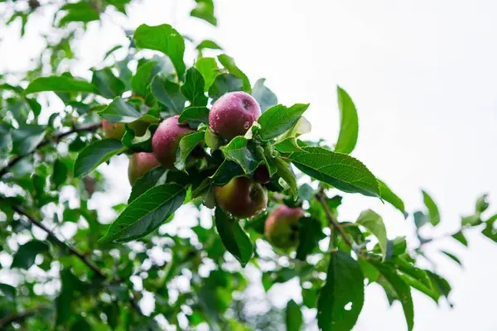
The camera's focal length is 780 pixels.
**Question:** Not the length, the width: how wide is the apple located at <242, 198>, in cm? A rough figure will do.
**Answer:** That'd be about 6 cm.

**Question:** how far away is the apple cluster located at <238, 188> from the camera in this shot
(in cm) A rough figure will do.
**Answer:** Roughly 88 cm from the viewpoint.

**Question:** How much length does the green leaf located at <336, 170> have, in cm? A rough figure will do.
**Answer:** Around 10 cm long.

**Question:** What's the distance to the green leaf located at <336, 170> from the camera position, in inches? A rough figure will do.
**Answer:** Looks like 32 in.

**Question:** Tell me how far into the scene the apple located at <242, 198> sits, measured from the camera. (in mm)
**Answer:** Its depth is about 884 mm.

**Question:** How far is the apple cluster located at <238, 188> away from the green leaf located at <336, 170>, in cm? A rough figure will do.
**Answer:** About 12 cm apart.

